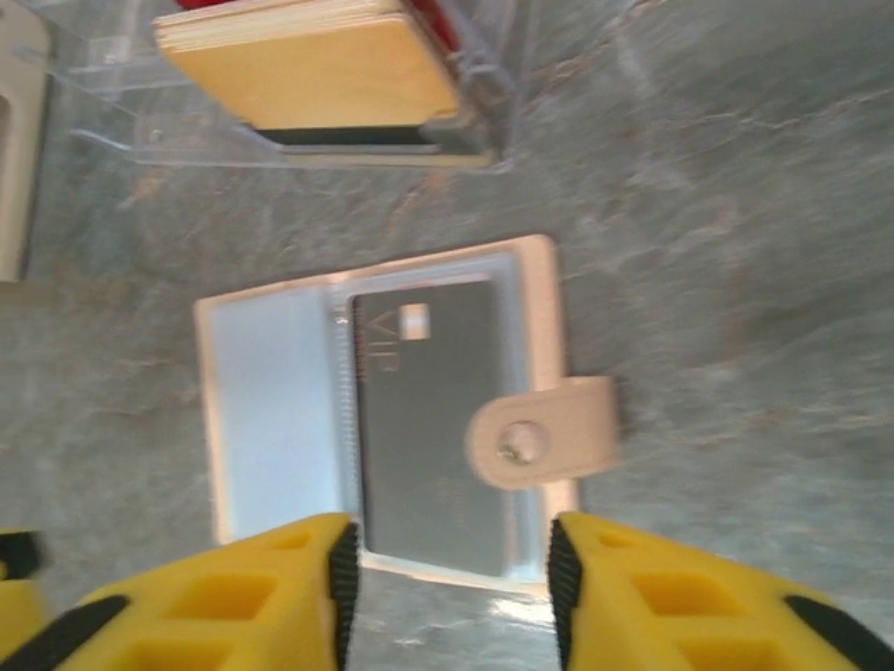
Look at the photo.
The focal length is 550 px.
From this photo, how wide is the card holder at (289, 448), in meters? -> 0.10
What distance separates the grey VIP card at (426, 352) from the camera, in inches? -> 7
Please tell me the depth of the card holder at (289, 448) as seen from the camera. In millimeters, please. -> 202
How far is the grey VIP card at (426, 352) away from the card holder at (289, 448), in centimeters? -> 7
